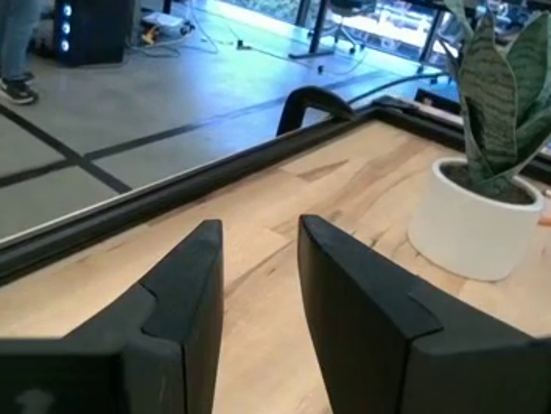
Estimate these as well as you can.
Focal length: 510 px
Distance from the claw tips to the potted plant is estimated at 15.0 inches.
